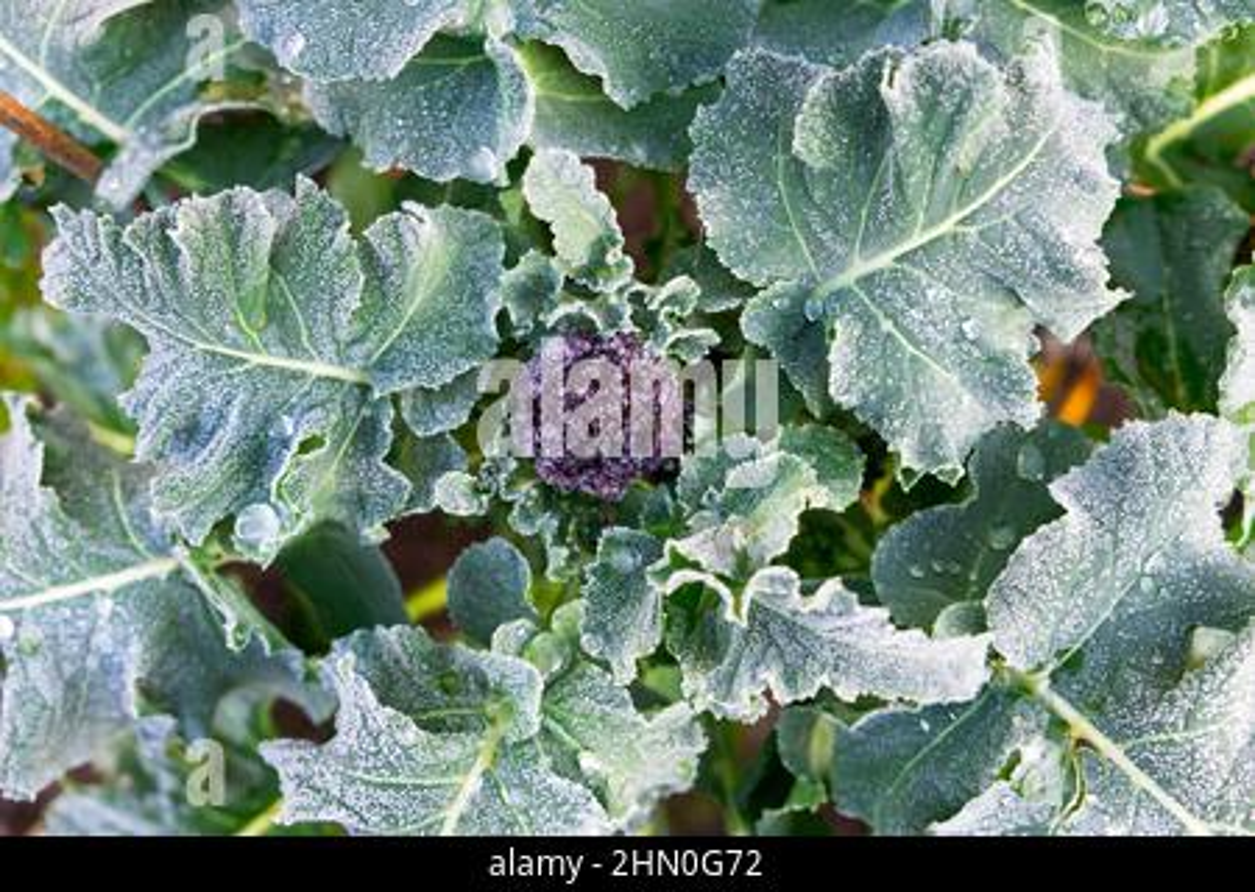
(1) How far is the broad blue-green leaf at (280, 344) to the point at (991, 737)? Answer in a sentence.
Solution: From the broad blue-green leaf at (280, 344) to the point at (991, 737) it is 25.2 cm.
(2) How far is the point at (112, 18) to the purple sprouting broccoli floret at (603, 466)? Answer in a sentence.
Solution: From the point at (112, 18) to the purple sprouting broccoli floret at (603, 466) it is 23.3 cm.
(3) How far is the point at (556, 313) to the point at (411, 767)? Answer in a sentence.
Solution: From the point at (556, 313) to the point at (411, 767) it is 14.7 cm.
